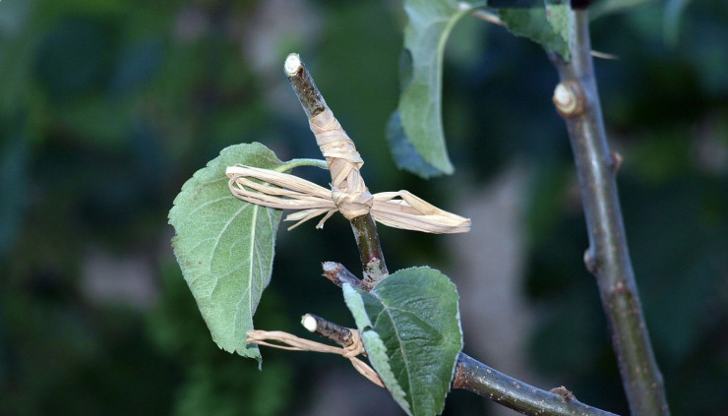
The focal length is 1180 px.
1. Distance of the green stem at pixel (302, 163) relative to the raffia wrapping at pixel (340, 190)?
Around 25 millimetres
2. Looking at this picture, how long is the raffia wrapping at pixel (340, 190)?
Around 81 millimetres
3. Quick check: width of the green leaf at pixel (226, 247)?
Around 34 millimetres
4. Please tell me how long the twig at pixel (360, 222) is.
Around 80 millimetres
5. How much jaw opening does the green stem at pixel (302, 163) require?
Around 2 millimetres
